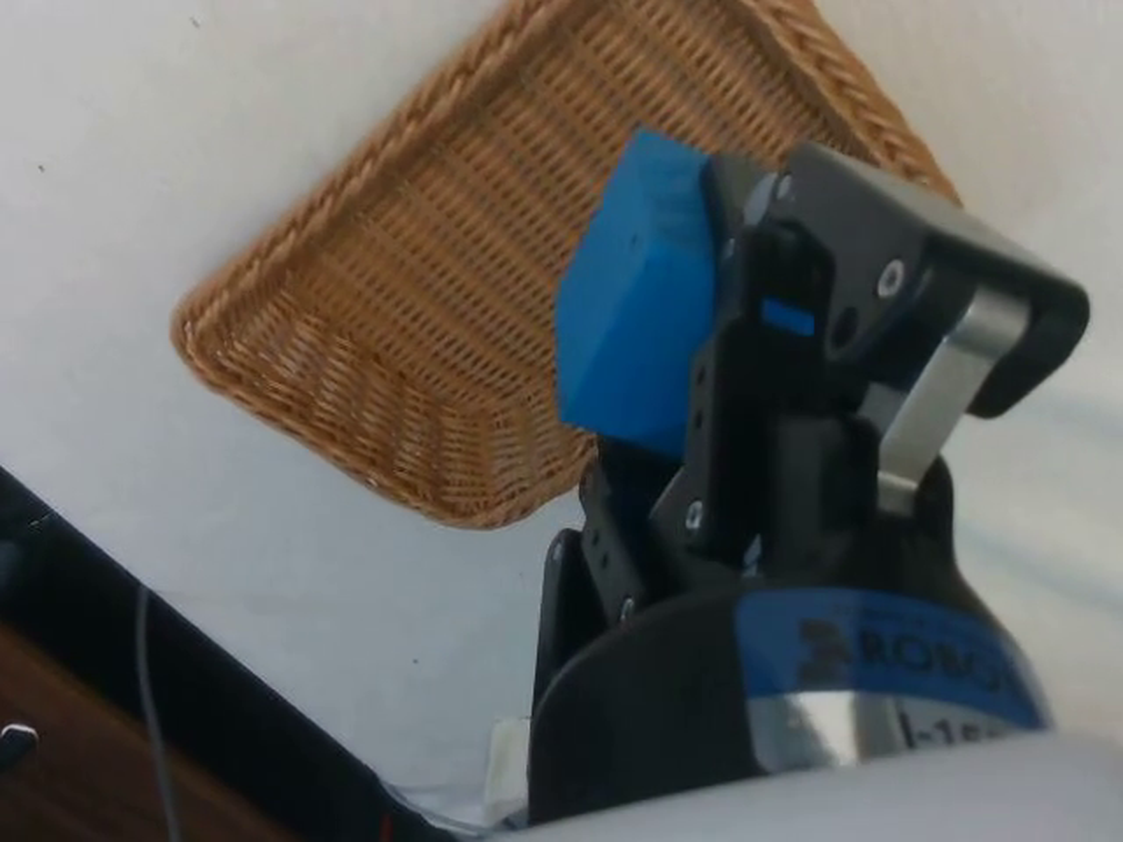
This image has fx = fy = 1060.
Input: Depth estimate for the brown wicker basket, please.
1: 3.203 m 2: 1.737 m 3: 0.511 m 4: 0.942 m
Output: 3
